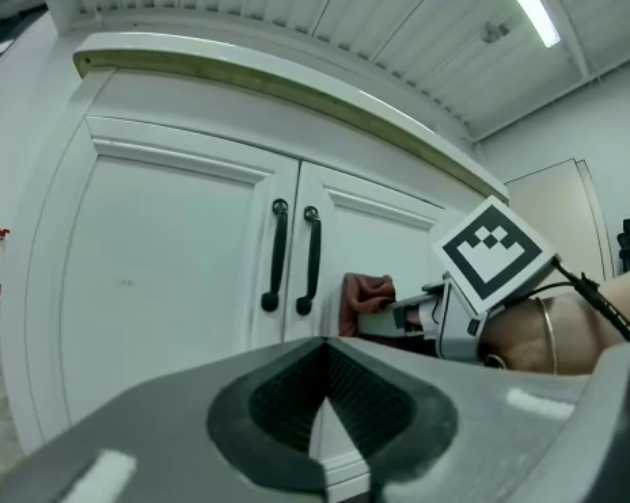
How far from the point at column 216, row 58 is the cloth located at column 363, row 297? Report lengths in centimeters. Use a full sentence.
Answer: The point at column 216, row 58 lies at a distance from the cloth located at column 363, row 297 of about 34.7 cm.
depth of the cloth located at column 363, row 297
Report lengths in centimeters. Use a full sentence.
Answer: The estimated depth of the cloth located at column 363, row 297 from the camera is 21.4 cm.
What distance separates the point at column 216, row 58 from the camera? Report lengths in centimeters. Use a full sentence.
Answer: The camera is separated from the point at column 216, row 58 by 18.5 cm.
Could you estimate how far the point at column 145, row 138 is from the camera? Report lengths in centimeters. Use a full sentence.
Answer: Seen from the camera, the point at column 145, row 138 lies at a depth of 17.5 cm.
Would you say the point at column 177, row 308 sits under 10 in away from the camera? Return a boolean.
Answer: True
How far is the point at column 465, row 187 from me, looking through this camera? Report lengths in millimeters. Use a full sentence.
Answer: The distance from the camera to the point at column 465, row 187 is 415 mm.
